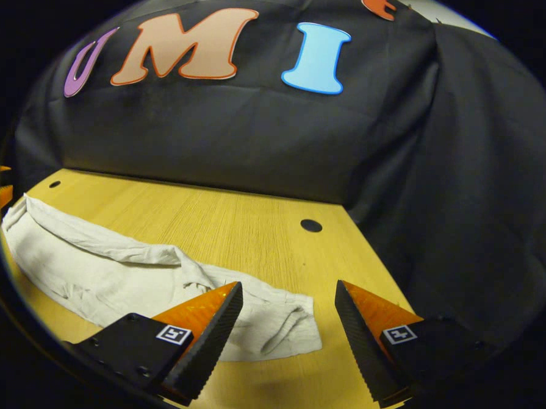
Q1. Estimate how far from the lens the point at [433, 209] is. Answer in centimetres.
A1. 48 cm

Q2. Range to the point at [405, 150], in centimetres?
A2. 54 cm

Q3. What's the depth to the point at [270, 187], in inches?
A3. 22 in

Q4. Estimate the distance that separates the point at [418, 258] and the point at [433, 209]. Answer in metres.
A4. 0.19 m

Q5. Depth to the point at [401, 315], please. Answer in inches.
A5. 3 in

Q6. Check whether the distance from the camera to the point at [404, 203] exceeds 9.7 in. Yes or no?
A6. yes

